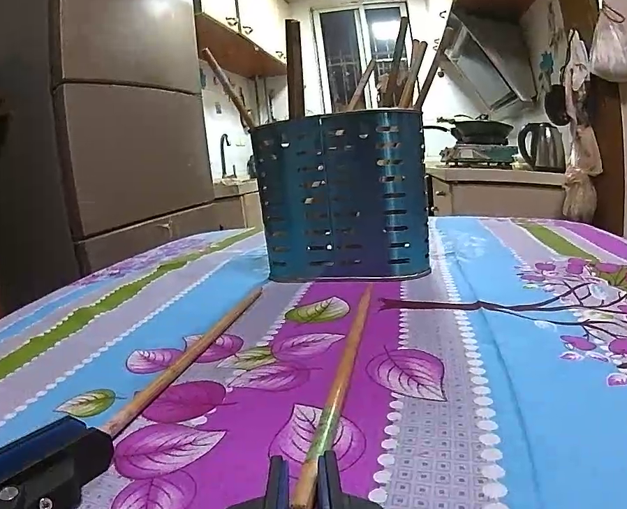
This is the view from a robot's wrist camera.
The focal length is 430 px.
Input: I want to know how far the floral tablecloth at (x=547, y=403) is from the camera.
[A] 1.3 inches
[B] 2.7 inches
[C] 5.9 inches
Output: [C]
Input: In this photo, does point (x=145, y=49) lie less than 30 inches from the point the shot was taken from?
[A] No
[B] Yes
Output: [A]
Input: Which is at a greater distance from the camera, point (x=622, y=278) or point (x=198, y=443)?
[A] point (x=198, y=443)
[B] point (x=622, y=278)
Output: [B]
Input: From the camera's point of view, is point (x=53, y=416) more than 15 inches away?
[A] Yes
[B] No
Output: [B]
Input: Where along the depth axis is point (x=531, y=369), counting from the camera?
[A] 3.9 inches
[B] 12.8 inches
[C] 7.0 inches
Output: [C]
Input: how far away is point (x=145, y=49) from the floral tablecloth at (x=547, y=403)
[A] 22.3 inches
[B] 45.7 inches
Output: [B]
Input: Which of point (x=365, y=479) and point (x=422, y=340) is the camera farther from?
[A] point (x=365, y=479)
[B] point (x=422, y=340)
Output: [B]
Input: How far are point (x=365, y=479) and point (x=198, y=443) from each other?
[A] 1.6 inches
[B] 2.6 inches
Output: [B]
